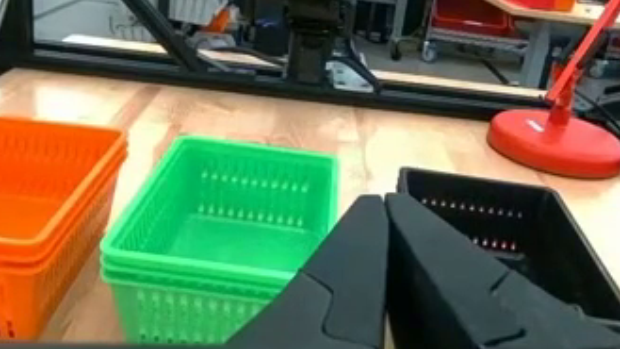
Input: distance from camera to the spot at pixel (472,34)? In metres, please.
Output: The depth of the spot at pixel (472,34) is 3.406 metres.
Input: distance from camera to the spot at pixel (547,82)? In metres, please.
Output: The depth of the spot at pixel (547,82) is 2.541 metres.
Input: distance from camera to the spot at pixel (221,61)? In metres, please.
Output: The depth of the spot at pixel (221,61) is 0.763 metres.
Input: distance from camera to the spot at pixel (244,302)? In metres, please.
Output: The depth of the spot at pixel (244,302) is 0.282 metres.
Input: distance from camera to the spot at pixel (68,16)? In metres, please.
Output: The depth of the spot at pixel (68,16) is 3.245 metres.
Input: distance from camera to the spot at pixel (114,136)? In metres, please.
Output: The depth of the spot at pixel (114,136) is 0.404 metres.
